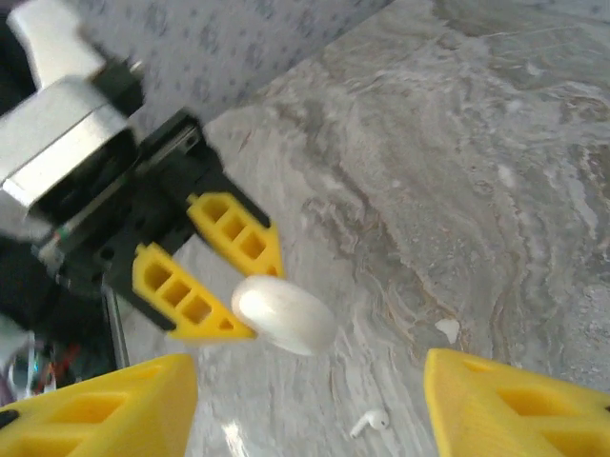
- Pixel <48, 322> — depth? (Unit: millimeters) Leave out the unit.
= 407
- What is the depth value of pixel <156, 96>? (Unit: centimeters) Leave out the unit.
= 64.4
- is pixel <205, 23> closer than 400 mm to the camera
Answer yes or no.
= No
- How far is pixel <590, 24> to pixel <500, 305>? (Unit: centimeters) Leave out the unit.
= 41.9
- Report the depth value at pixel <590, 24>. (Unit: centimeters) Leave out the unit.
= 47.7
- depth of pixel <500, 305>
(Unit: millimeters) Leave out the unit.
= 315
